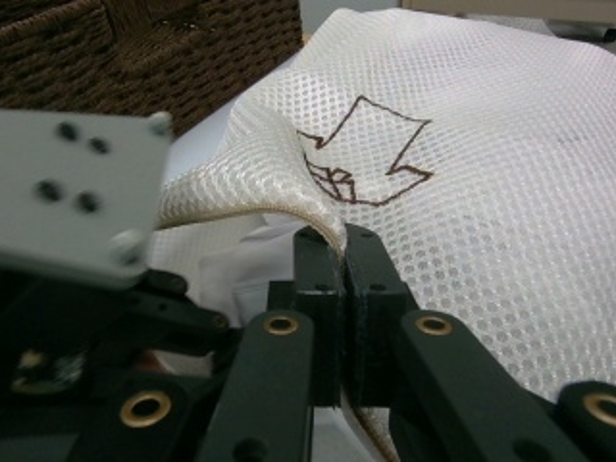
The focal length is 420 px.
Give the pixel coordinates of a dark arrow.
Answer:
[362, 153]

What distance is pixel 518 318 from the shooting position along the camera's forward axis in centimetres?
10.8

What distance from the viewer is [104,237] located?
84 mm

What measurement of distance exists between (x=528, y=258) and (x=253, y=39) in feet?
1.132

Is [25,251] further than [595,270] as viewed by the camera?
No

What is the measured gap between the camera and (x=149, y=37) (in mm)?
302

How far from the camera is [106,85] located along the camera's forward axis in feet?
0.931

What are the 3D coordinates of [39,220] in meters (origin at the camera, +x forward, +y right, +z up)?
(0.077, -0.050, 0.002)

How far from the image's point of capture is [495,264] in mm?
118

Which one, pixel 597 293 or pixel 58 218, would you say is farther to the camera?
pixel 597 293

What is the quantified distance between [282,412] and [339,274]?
0.041 metres

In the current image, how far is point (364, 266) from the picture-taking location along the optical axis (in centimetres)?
8.9

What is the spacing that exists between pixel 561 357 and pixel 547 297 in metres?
0.015

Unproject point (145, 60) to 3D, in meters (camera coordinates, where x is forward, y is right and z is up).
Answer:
(0.303, -0.120, 0.125)

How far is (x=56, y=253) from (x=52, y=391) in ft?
0.176

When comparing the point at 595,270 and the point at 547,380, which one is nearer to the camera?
the point at 547,380

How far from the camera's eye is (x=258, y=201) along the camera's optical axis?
10.4 cm

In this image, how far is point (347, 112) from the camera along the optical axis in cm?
18.2
